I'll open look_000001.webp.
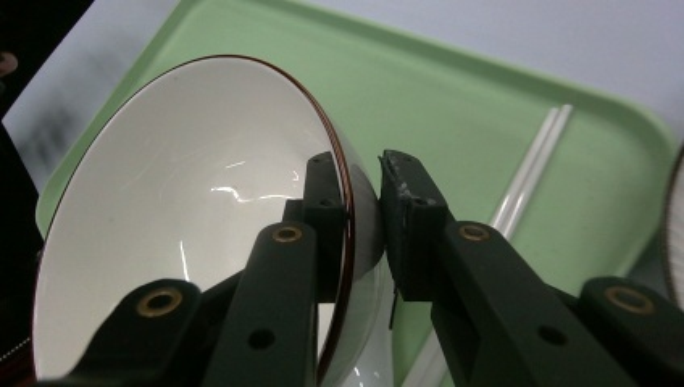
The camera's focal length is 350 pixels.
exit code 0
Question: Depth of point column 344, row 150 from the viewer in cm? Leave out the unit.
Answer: 9.5

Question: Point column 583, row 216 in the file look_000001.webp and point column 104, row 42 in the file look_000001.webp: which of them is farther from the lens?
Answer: point column 104, row 42 in the file look_000001.webp

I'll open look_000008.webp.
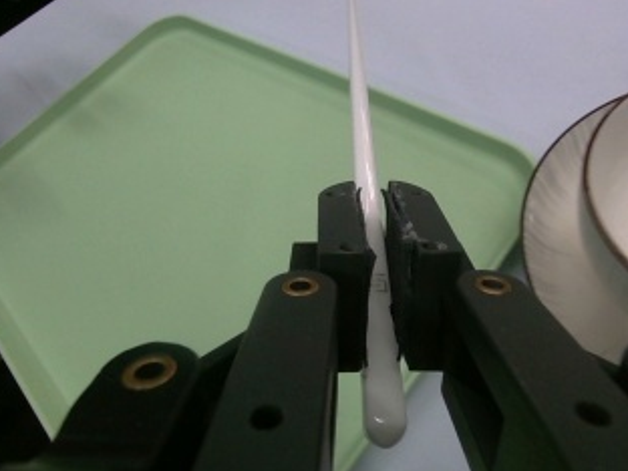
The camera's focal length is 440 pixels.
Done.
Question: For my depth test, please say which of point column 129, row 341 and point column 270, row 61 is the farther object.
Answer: point column 270, row 61

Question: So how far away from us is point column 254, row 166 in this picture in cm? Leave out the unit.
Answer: 29.4

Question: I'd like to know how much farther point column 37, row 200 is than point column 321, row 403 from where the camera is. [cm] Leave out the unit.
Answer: 29.6

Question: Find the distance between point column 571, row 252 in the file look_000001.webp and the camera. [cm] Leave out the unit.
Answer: 13.4

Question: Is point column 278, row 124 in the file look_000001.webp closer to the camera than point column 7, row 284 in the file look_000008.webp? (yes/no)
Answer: Yes

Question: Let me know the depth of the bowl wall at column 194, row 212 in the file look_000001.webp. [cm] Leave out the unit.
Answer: 18.0

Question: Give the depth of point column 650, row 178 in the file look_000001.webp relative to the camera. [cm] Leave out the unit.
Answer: 12.9

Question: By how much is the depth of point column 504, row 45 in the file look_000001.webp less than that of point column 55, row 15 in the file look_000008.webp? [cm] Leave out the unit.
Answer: 34.7

